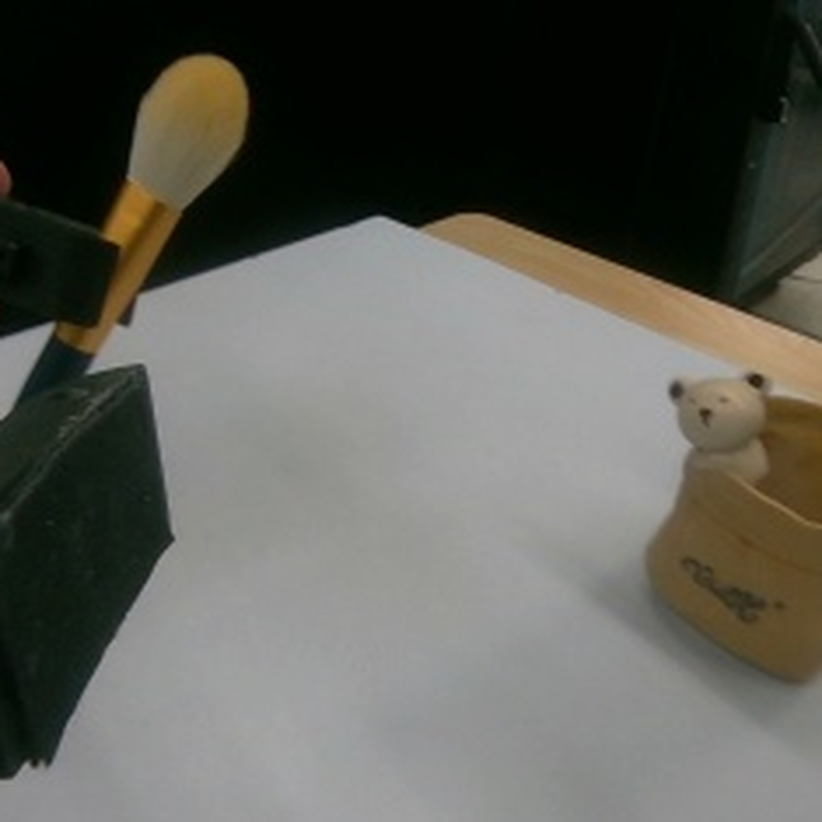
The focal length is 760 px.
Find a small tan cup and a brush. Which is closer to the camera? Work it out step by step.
Small tan cup: at (760, 578), depth: about 25.5 cm
Brush: at (183, 117), depth: about 18.5 cm
Comparison: 18.5 < 25.5
Answer: brush
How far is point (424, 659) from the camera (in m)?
0.287
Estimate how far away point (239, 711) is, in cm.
27.0
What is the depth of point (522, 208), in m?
1.575
